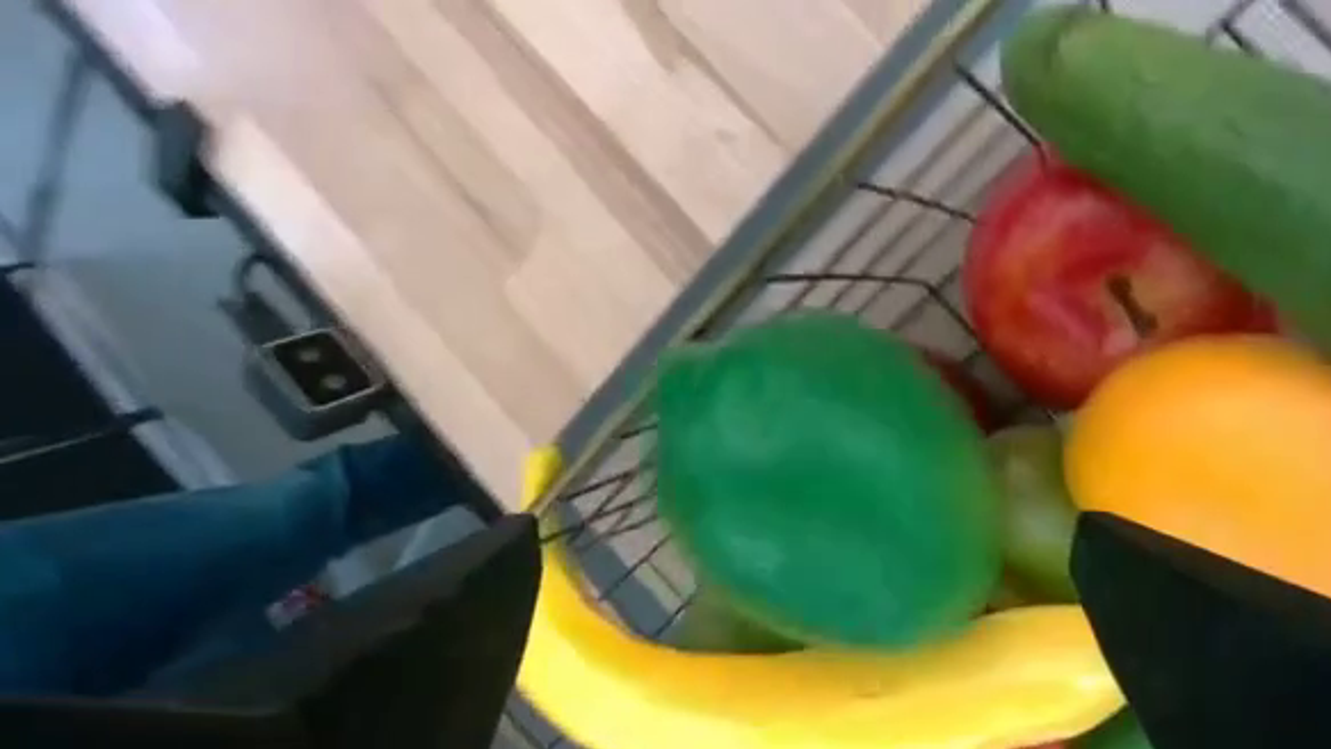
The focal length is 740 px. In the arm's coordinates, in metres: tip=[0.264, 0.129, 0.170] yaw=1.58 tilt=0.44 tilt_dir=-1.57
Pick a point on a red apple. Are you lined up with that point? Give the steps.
Red apple: pixel (1087, 286)
Spot straight below the gripper: (876, 446)
Offset right in the image ≈ 0.033 m
Offset up in the image ≈ 0.023 m
Image right, in the arm's axes = (cos(yaw), sin(yaw)) = (cos(1.58), sin(1.58)) = (-0.009, 1.000)
Image up, in the arm's axes = (-sin(yaw), cos(yaw)) = (-1.000, -0.009)
Move = offset right × image right + offset up × image up = 0.033 × (-0.009, 1.000) + 0.023 × (-1.000, -0.009) = (-0.023, 0.033) m
Target = tip + move = (0.264, 0.129) + (-0.023, 0.033) = (0.241, 0.162) m
Distance to move = √((-0.023)² + 0.033²) = 0.040 m
Lined up (within 0.02 m)? 0.040 ≥ 0.02, so no
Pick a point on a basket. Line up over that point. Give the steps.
Basket: pixel (850, 240)
Spot straight below the gripper: (876, 446)
Offset right in the image ≈ -0.048 m
Offset up in the image ≈ 0.021 m
Image right, in the arm's axes = (cos(yaw), sin(yaw)) = (cos(1.58), sin(1.58)) = (-0.009, 1.000)
Image up, in the arm's axes = (-sin(yaw), cos(yaw)) = (-1.000, -0.009)
Move = offset right × image right + offset up × image up = -0.048 × (-0.009, 1.000) + 0.021 × (-1.000, -0.009) = (-0.021, -0.048) m
Target = tip + move = (0.264, 0.129) + (-0.021, -0.048) = (0.243, 0.081) m
Distance to move = √((-0.021)² + (-0.048)²) = 0.052 m
Already lined up (within 0.02 m)? 0.052 ≥ 0.02, so no
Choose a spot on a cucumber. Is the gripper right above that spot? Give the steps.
Cucumber: pixel (1291, 170)
Spot straight below the gripper: (876, 446)
Offset right in the image ≈ 0.061 m
Offset up in the image ≈ 0.051 m
Image right, in the arm's axes = (cos(yaw), sin(yaw)) = (cos(1.58), sin(1.58)) = (-0.009, 1.000)
Image up, in the arm's axes = (-sin(yaw), cos(yaw)) = (-1.000, -0.009)
Move = offset right × image right + offset up × image up = 0.061 × (-0.009, 1.000) + 0.051 × (-1.000, -0.009) = (-0.052, 0.061) m
Target = tip + move = (0.264, 0.129) + (-0.052, 0.061) = (0.212, 0.190) m
Distance to move = √((-0.052)² + 0.061²) = 0.080 m
Lined up (within 0.02 m)? 0.080 ≥ 0.02, so no
